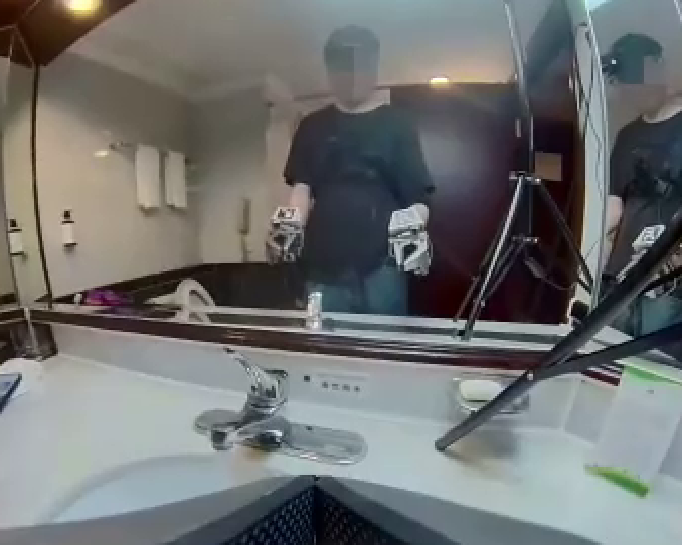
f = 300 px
Which sits in front relative to the camera, the surface at 371,439 or the surface at 385,310? the surface at 371,439
Where along the depth axis is the faucet at 258,415, counting from the camera? 34.2 cm
So how far away from us is the surface at 493,389 in this picture? 34.2 cm
